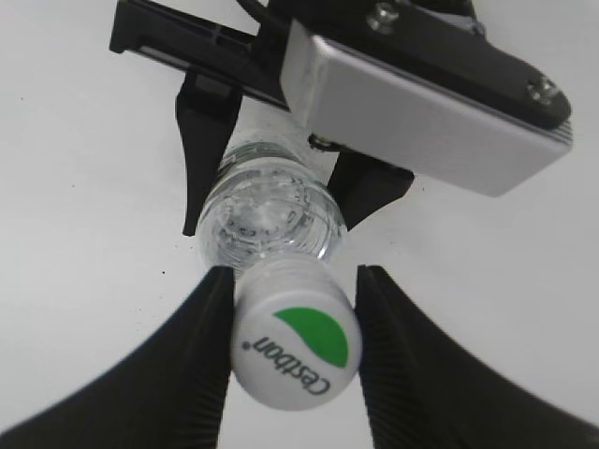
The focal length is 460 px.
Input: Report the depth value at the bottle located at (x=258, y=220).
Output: 16 cm
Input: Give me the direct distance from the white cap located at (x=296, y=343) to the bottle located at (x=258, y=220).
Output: 7 cm
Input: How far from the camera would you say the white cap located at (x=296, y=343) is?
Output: 10 cm
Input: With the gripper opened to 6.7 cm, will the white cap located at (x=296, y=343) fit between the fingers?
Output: yes
